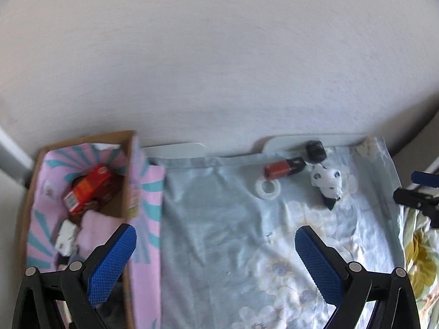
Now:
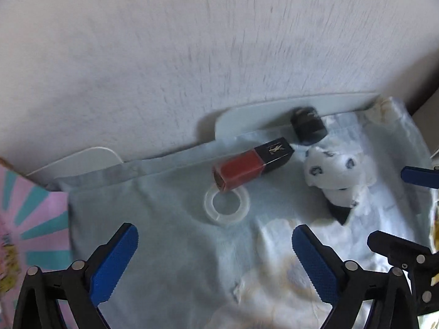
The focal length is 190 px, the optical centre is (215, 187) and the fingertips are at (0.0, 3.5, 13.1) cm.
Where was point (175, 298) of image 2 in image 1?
[234, 239]
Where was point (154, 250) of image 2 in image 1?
[224, 209]
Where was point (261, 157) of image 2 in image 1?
[289, 165]
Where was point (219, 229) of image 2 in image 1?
[263, 201]
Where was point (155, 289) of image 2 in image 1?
[222, 233]
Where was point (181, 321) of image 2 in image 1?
[235, 256]
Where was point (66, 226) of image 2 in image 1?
[160, 189]
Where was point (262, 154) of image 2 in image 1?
[289, 163]
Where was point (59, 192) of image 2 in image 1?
[157, 166]
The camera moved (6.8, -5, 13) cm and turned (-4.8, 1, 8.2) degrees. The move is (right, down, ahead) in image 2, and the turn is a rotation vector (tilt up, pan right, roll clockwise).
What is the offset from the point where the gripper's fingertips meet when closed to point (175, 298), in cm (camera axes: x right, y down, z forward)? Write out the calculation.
In image 1: (234, 239)
Lens distortion: too large to triangulate
Estimated depth ≈ 14.7 cm
Right of the camera ≈ -3.5 cm
Down from the camera ≈ 10.0 cm
From the fingertips = (right, down, depth) - fingertips = (-3.5, 10.0, 14.7) - (0.0, 3.5, 13.1) = (-3.5, 6.5, 1.6) cm
Between the fingers? no
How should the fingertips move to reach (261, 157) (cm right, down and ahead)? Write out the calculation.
In image 1: (289, 165)
Lens distortion: too large to triangulate
Estimated depth ≈ 17.1 cm
Right of the camera ≈ 4.3 cm
Down from the camera ≈ -2.7 cm
From the fingertips = (right, down, depth) - fingertips = (4.3, -2.7, 17.1) - (0.0, 3.5, 13.1) = (4.3, -6.2, 4.0) cm
Between the fingers? no
